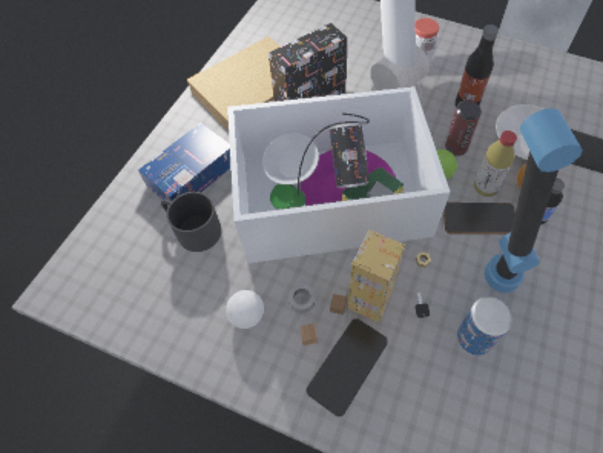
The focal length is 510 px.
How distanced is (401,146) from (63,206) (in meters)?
1.421

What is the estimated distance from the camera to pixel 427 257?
1000 mm

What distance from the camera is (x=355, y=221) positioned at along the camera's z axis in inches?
36.84

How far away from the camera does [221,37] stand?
244.1 cm

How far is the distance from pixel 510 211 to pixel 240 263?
1.863 feet

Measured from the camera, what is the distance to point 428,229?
1.003 m

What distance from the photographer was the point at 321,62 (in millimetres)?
1048

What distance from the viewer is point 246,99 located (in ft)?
3.850

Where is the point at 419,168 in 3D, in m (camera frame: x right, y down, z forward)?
(0.244, -0.120, 1.027)

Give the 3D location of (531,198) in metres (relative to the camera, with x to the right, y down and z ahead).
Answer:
(0.321, -0.038, 0.686)

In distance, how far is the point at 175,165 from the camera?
107.4 centimetres

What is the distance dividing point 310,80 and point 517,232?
0.538m

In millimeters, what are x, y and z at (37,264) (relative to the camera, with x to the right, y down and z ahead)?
(-917, 127, 1901)

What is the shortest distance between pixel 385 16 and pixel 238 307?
0.638 m

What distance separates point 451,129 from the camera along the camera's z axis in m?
1.074

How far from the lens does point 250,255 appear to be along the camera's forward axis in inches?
39.35
